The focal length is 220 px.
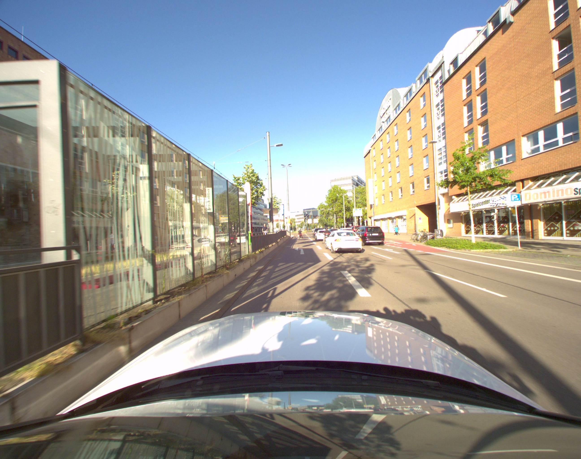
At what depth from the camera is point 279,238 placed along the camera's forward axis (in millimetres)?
22023

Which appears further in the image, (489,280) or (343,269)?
(343,269)

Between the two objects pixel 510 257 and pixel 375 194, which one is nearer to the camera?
pixel 510 257

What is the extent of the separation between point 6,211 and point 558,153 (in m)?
49.8

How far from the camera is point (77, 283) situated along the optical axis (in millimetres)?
2066

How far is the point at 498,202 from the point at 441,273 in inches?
670

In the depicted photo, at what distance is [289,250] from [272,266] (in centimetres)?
706

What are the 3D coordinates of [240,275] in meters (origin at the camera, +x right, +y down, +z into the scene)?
(-1.67, 1.45, 6.74)

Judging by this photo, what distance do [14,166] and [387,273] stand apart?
110ft

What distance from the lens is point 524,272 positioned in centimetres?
730

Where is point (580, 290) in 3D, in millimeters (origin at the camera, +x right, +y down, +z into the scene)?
(6691, 1447, 5090)

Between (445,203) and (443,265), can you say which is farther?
(445,203)

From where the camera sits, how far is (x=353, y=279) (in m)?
6.54

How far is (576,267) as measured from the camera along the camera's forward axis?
7957 mm

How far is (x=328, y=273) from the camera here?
7574mm

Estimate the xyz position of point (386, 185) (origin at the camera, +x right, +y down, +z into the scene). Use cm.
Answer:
(1814, -826, 4294)

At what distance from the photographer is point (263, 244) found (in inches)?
491

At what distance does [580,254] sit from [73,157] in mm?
17192

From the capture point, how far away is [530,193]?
1579cm

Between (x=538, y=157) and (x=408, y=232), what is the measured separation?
20.1 metres

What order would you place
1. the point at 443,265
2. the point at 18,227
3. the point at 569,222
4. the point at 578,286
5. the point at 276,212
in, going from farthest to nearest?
the point at 18,227 > the point at 276,212 > the point at 569,222 > the point at 443,265 > the point at 578,286

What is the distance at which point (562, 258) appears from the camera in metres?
9.58

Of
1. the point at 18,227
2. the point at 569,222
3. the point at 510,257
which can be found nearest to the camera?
the point at 510,257
